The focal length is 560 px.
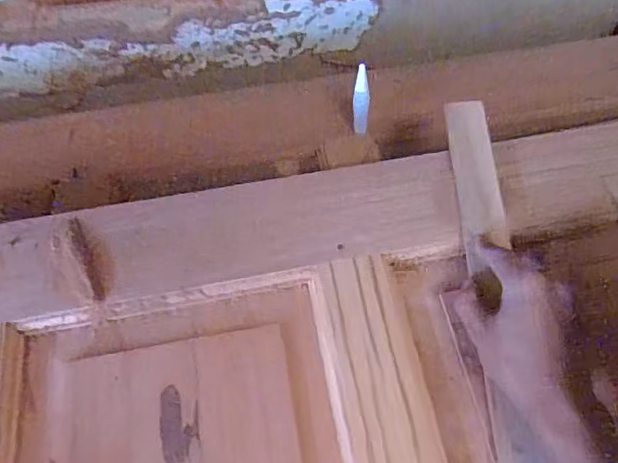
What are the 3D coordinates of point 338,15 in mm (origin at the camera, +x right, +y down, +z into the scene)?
(46, -329, 851)

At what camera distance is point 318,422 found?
41.4 cm

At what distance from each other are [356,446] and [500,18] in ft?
2.409

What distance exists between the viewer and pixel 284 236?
1.627ft

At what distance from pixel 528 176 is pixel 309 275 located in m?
0.218

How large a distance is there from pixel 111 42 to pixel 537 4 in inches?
26.01

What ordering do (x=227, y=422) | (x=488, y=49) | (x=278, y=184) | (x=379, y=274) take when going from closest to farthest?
(x=227, y=422) < (x=379, y=274) < (x=278, y=184) < (x=488, y=49)

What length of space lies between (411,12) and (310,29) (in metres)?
0.159

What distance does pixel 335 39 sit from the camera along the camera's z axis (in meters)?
0.891

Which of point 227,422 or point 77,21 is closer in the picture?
point 227,422

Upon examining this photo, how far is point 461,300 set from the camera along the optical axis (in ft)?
1.389

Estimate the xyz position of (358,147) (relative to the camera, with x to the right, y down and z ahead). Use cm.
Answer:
(6.0, -10.1, 67.6)

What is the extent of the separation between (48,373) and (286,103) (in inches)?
25.31

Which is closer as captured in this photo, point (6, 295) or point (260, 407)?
point (260, 407)

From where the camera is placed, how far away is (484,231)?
45.7 cm

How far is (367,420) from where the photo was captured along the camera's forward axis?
40.5 centimetres

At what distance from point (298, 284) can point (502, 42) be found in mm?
635

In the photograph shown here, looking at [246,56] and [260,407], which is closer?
[260,407]

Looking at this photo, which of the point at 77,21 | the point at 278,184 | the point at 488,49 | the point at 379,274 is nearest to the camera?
the point at 379,274

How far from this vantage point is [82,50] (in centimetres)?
84.9

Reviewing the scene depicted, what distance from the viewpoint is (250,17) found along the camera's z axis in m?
0.836

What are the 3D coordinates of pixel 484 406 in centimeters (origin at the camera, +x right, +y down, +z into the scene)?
(13.0, 13.0, 40.6)

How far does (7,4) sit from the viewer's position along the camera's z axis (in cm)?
78.1
